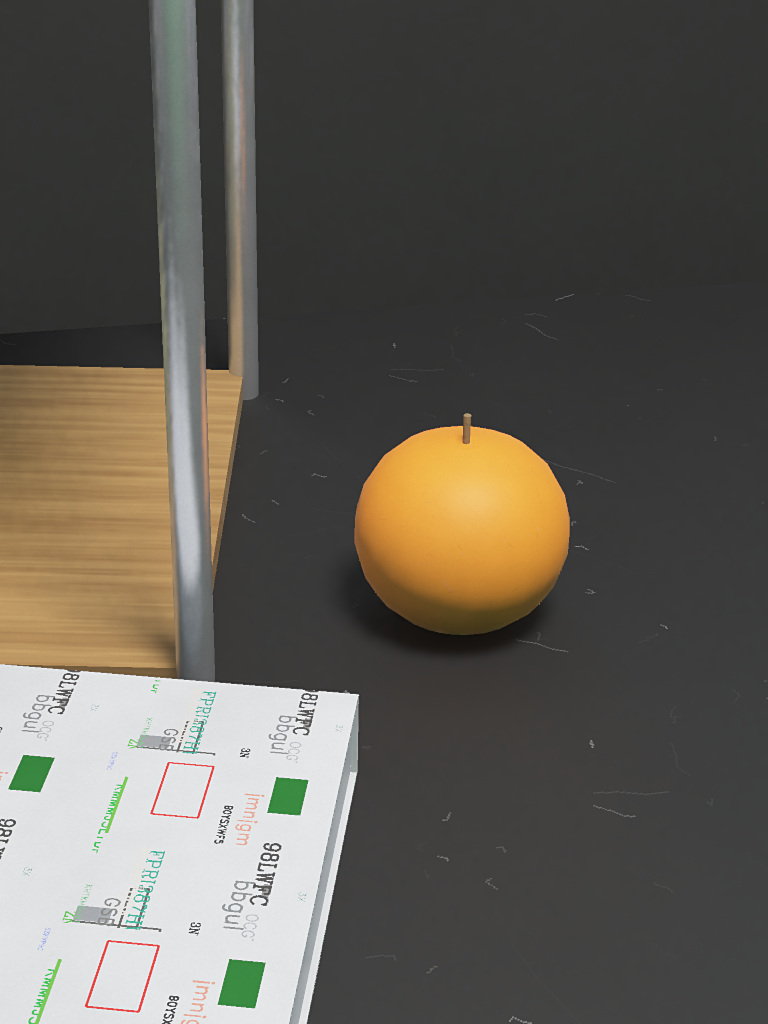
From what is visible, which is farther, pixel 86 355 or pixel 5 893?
pixel 86 355

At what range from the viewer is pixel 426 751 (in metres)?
0.601

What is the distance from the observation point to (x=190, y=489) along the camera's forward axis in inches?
22.71

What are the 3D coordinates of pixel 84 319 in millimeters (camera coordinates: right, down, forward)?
(-176, -113, 1120)

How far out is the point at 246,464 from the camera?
757 mm

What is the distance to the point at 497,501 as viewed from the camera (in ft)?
2.030

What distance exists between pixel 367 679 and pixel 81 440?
0.597 ft

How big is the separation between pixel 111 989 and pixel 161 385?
0.366 m

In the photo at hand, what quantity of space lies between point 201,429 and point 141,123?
541 millimetres

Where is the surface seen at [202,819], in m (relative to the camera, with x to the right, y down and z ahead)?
(-0.050, 0.084, 0.524)

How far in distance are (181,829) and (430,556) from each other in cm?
14.1

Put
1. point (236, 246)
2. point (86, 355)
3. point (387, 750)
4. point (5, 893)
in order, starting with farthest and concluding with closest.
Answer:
point (86, 355)
point (236, 246)
point (387, 750)
point (5, 893)

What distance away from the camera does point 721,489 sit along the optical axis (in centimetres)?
74.8

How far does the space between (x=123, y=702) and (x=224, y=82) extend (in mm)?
280

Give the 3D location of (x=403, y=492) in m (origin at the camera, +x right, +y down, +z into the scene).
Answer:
(0.006, -0.006, 0.625)

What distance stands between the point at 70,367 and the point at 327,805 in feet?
1.082

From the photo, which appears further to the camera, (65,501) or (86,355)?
(86,355)

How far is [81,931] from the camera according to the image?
48.5cm

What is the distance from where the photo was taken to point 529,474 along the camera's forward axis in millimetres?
630

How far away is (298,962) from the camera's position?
18.78 inches

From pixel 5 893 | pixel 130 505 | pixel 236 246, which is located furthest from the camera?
pixel 236 246

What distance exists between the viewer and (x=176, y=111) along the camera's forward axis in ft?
1.696

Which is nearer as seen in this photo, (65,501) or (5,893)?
(5,893)
